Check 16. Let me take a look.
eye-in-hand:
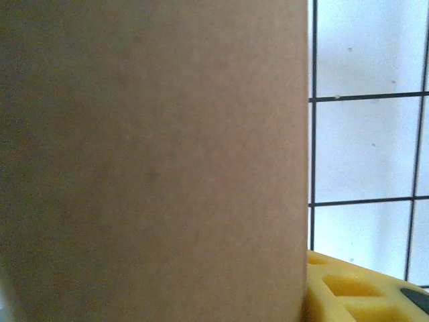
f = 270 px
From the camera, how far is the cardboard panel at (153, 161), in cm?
5.2
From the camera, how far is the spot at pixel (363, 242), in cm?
26.7
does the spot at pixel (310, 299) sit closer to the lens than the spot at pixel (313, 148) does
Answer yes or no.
Yes
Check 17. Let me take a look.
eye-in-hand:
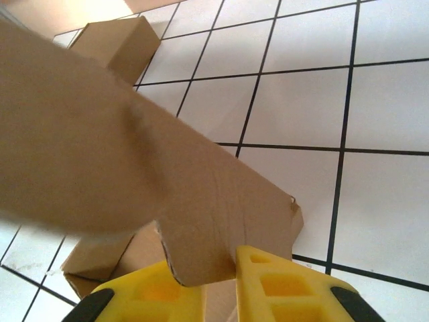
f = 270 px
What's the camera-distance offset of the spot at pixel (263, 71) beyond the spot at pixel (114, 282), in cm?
25.1
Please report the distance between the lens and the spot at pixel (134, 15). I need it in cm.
54.3
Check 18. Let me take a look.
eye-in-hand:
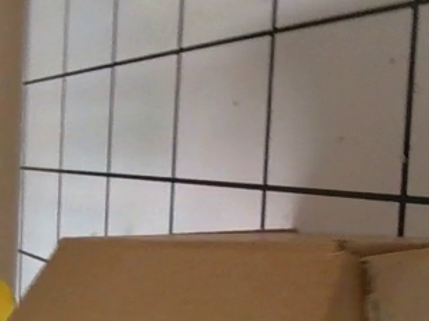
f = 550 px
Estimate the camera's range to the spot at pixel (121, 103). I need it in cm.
49.5
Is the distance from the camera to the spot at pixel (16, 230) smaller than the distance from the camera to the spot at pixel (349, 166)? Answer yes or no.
No
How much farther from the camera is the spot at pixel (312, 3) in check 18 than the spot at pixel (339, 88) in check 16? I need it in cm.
9.7
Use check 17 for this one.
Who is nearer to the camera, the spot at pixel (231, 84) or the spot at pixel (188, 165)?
spot at pixel (188, 165)
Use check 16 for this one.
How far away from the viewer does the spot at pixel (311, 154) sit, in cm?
24.8
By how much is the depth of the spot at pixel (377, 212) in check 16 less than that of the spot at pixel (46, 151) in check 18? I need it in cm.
35.1
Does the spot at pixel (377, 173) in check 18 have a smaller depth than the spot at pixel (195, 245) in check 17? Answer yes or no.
No
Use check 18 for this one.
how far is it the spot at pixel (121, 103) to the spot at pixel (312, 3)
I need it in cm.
21.9
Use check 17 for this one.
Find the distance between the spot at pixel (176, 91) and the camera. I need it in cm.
37.0
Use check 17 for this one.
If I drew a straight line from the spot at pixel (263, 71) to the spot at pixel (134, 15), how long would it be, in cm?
37.2
